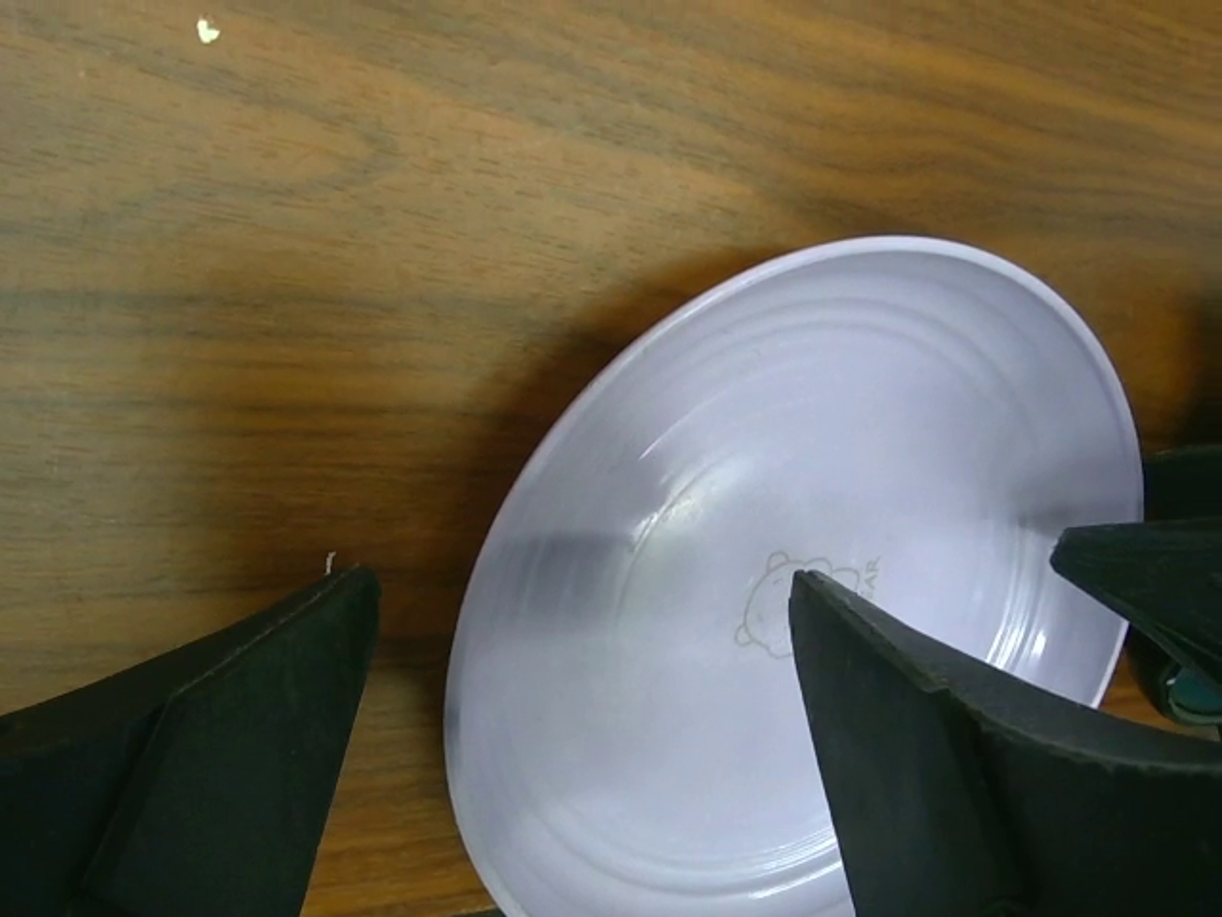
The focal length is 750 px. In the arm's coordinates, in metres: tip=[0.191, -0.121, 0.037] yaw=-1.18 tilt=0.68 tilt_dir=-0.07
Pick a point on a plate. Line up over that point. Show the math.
Plate: pixel (888, 415)
Spot straight below the gripper: (558, 558)
Offset right in the picture ≈ 0.092 m
Offset up in the picture ≈ 0.026 m
Picture right, in the arm's axes = (cos(yaw), sin(yaw)) = (cos(-1.18), sin(-1.18)) = (0.381, -0.925)
Picture up, in the arm's axes = (-sin(yaw), cos(yaw)) = (0.925, 0.381)
Move = offset right × picture right + offset up × picture up = 0.092 × (0.381, -0.925) + 0.026 × (0.925, 0.381) = (0.059, -0.075) m
Goal = tip + move = (0.191, -0.121) + (0.059, -0.075) = (0.250, -0.196) m
Distance to move = √(0.059² + (-0.075)²) = 0.095 m
Already lined up (within 0.02 m)? 0.095 ≥ 0.02, so no
